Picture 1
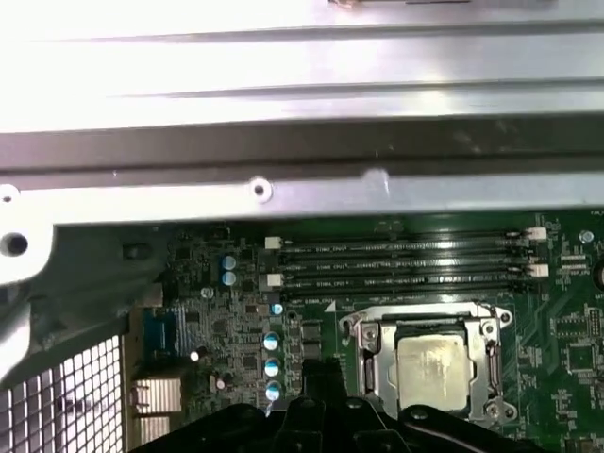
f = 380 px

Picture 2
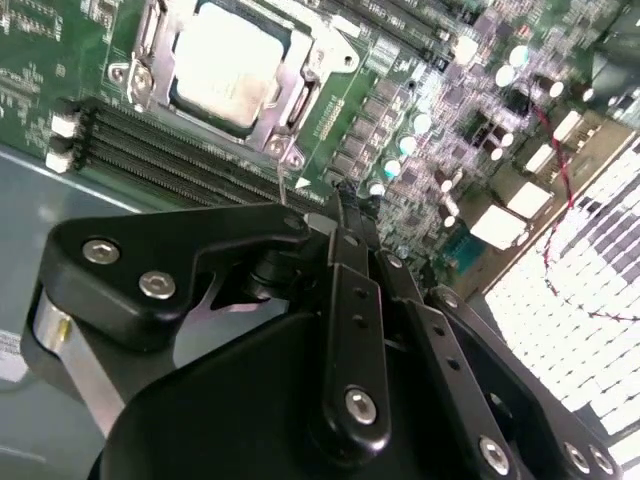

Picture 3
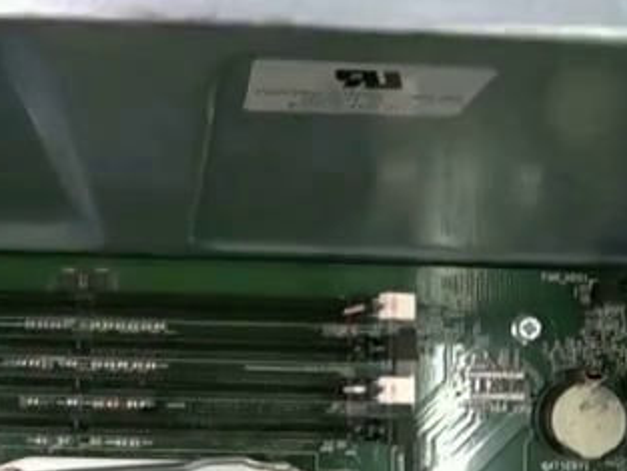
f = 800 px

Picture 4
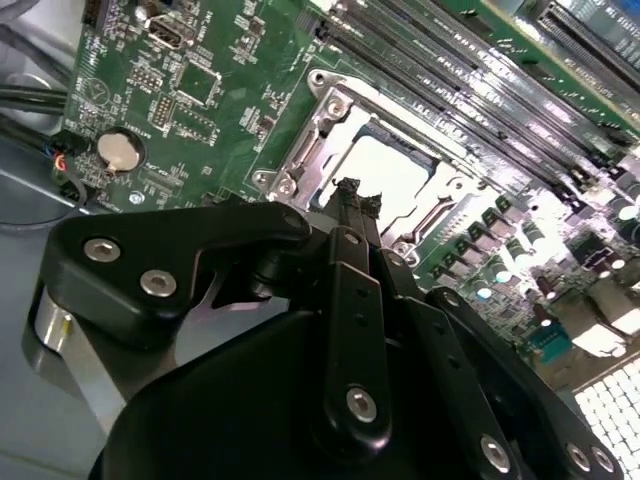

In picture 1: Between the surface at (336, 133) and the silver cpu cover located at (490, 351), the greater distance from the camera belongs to the silver cpu cover located at (490, 351).
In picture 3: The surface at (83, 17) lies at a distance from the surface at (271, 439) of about 0.157 m.
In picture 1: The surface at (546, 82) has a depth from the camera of 0.255 m.
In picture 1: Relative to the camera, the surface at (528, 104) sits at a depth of 0.256 m.
